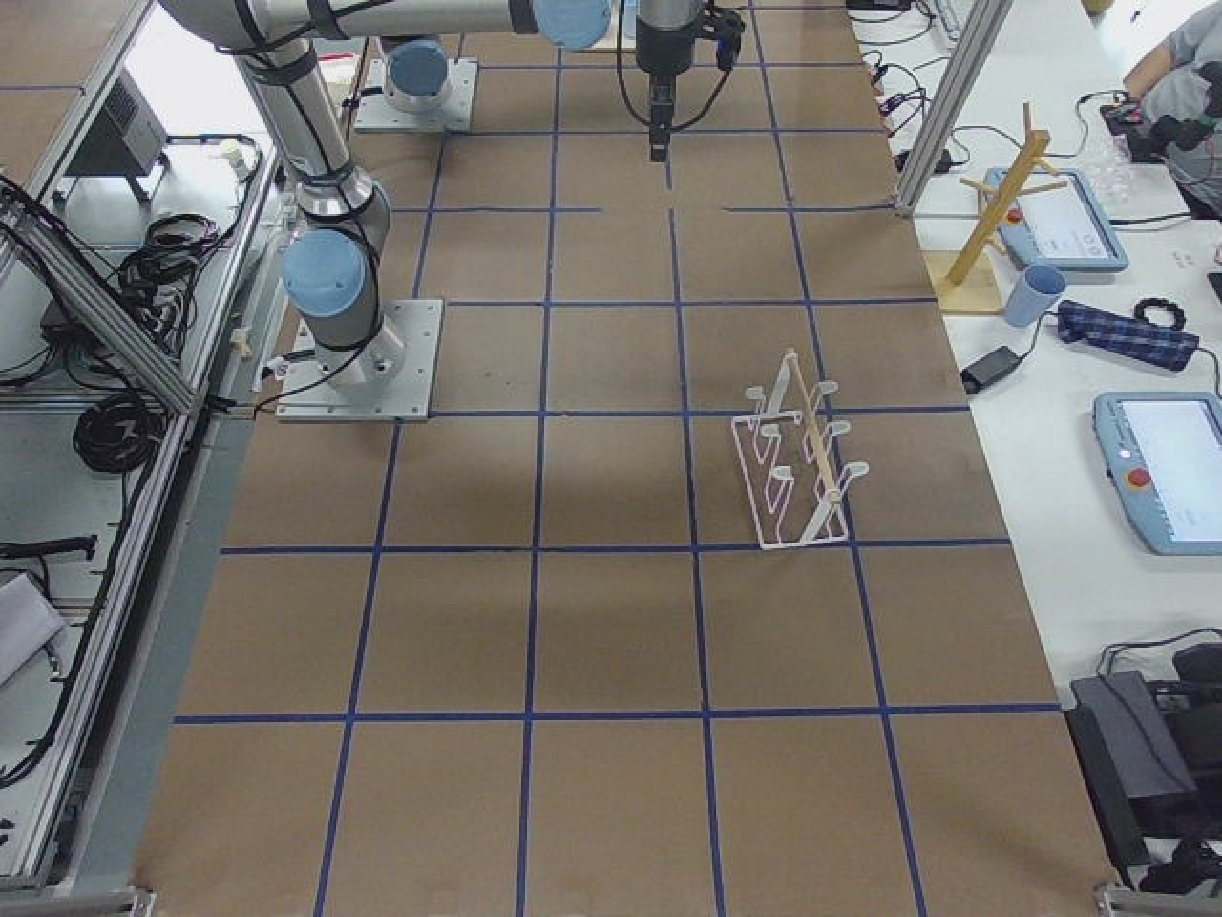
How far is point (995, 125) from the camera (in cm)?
165.7
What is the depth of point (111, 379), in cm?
195.8
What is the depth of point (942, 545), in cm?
105.7
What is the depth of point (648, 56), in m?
0.862
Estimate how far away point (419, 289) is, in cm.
131.5
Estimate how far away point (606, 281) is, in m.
1.317
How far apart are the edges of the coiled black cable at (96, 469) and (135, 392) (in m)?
0.225
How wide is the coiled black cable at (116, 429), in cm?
23.1
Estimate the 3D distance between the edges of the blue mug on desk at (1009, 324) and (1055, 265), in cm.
12.5
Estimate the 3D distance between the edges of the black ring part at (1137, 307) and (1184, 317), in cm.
8.7
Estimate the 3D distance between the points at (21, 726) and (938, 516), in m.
1.937
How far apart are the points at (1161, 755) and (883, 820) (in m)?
0.370
